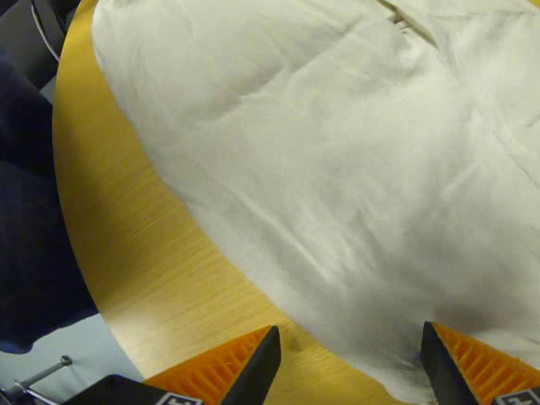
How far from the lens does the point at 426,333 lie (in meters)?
0.119

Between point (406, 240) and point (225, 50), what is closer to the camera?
point (406, 240)

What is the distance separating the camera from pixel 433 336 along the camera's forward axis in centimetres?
11.0

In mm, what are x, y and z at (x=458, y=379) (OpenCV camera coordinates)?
(63, 75, 74)

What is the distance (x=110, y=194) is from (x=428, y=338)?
0.212 meters

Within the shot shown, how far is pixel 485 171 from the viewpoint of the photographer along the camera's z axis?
0.131 m

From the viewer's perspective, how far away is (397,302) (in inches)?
5.05

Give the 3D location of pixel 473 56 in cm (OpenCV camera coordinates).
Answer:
(13.4, -12.1, 14.8)

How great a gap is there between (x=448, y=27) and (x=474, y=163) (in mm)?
133

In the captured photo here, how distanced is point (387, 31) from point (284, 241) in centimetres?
17.2

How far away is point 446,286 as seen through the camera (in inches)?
4.90

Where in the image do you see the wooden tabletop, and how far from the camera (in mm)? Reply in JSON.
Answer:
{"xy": [144, 271], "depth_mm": 164}

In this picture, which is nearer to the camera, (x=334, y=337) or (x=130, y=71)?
(x=334, y=337)

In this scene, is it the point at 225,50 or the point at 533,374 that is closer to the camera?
the point at 533,374

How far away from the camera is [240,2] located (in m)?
0.196

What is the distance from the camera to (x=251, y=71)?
6.84 inches

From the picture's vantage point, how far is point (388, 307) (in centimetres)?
12.9

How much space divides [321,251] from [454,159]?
0.091 meters
